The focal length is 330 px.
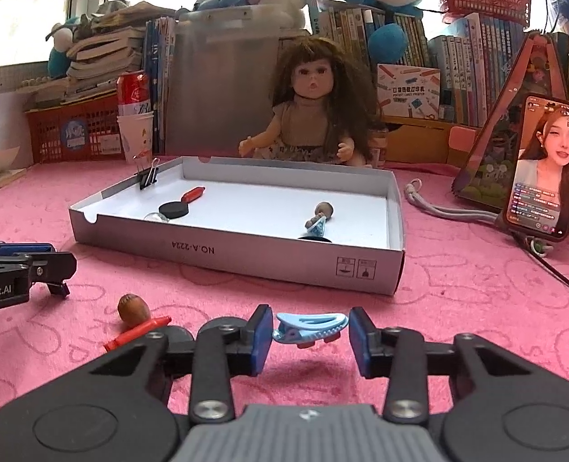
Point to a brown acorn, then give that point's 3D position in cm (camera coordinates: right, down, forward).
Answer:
[133, 306], at (-9.4, 4.6, 18.9)

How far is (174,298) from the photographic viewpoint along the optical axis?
22.3 centimetres

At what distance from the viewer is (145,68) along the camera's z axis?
0.61 m

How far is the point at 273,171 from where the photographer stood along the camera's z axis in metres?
0.45

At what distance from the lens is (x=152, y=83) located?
2.035 feet

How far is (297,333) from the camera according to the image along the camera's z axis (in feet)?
0.44

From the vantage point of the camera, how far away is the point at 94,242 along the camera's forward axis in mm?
286

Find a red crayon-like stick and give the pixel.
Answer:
(136, 333)

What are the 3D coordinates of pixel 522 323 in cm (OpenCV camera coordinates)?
(16.6, 6.6, 18.6)

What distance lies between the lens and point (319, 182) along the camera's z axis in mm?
441

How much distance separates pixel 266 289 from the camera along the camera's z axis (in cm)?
23.6

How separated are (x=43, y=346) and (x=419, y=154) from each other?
0.61 metres

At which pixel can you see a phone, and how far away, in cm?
(544, 167), 28.1 cm

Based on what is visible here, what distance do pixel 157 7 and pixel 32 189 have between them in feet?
1.47

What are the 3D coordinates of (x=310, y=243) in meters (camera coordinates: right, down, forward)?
(0.017, 0.008, 0.224)

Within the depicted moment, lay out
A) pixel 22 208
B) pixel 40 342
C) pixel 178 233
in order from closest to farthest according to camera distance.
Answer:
pixel 40 342 → pixel 178 233 → pixel 22 208

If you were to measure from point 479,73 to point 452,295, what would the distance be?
1.674ft

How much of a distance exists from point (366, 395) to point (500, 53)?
668 mm

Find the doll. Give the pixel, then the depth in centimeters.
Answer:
(310, 113), 51.8 centimeters

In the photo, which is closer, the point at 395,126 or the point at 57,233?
the point at 57,233

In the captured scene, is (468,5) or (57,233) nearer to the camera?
(57,233)

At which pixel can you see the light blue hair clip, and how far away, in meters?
(310, 326), 0.135 meters
